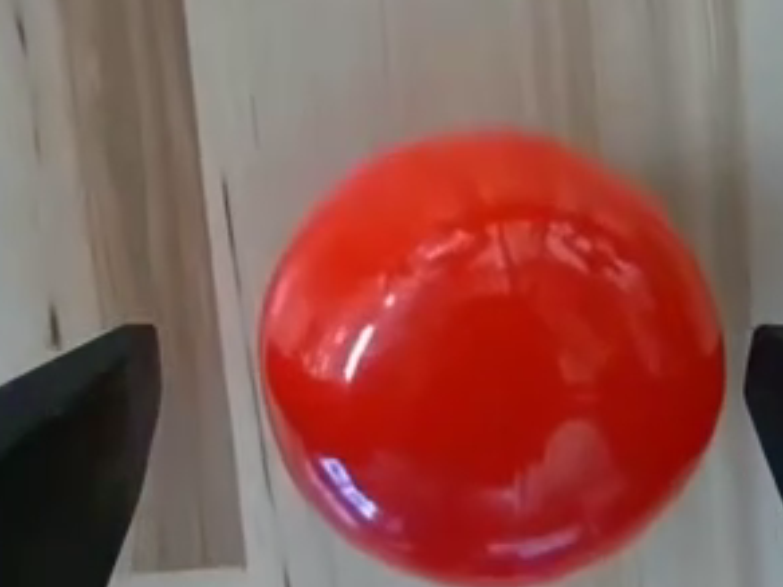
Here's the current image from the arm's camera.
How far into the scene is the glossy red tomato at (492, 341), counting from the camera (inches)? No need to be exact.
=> Roughly 4 inches from the viewpoint.
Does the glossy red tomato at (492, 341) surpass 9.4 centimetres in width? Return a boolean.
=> False
